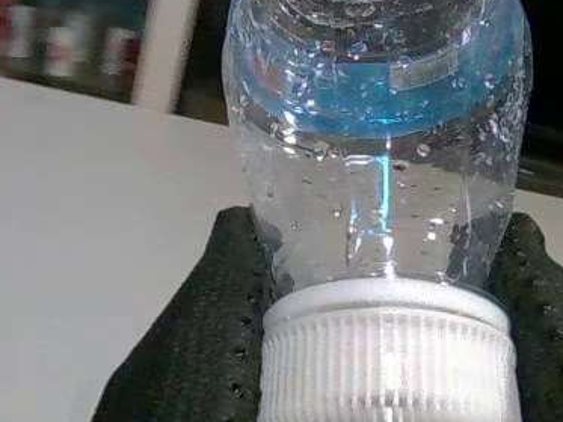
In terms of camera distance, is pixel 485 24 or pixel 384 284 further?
pixel 485 24

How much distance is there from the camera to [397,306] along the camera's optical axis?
0.064 m

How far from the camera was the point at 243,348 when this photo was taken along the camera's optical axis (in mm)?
66

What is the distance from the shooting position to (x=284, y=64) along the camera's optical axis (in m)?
0.092

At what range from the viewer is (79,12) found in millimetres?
950

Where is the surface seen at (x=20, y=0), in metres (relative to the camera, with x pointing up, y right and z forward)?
(0.314, -0.387, 0.932)

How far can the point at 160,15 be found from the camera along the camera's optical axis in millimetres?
935

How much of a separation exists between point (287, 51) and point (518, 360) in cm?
5.4

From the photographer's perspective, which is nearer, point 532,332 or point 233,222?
point 532,332

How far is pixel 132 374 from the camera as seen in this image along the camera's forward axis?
0.212 ft

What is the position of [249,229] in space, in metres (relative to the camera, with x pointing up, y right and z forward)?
(-0.003, -0.004, 0.089)

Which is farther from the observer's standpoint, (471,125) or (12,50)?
(12,50)

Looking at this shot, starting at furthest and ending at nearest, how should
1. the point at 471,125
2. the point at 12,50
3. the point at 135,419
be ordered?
the point at 12,50
the point at 471,125
the point at 135,419

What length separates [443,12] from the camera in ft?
0.289

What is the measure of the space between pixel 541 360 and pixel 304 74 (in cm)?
5.0

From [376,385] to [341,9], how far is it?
0.056m

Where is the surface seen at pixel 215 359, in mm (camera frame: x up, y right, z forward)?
(-15, -7, 63)

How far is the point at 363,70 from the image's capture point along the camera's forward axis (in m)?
0.087

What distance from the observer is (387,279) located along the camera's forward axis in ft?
0.216

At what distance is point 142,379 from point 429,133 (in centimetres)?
4.8

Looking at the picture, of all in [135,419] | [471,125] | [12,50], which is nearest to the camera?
[135,419]
